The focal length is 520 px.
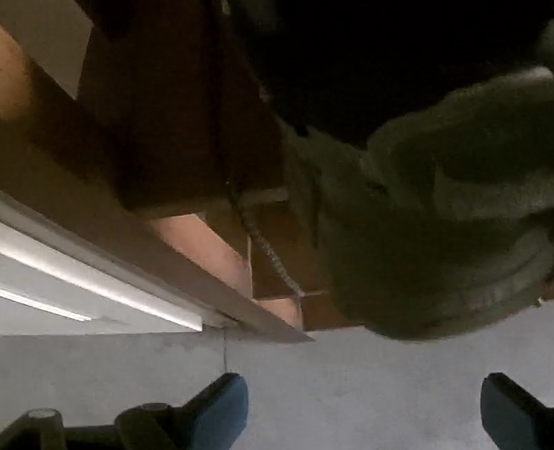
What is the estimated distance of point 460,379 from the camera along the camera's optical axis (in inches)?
23.49

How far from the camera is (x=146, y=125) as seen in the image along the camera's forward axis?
232 mm

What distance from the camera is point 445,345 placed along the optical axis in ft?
2.016

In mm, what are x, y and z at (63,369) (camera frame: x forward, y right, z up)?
(734, -339, -214)

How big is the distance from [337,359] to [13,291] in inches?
15.87

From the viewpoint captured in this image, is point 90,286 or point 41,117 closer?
point 41,117

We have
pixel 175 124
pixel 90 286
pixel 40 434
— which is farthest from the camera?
pixel 90 286

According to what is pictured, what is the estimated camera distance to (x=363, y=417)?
2.003ft

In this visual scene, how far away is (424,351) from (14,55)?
1.908 feet

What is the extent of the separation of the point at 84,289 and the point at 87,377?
1.204 ft

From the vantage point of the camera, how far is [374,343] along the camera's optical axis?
638mm

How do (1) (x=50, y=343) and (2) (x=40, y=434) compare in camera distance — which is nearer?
(2) (x=40, y=434)

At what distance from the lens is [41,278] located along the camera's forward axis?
0.382 metres

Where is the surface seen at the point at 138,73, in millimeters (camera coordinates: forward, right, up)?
(244, -71, 75)

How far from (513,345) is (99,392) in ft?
1.928

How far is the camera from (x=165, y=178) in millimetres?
221

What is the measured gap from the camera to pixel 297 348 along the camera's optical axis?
0.660 metres
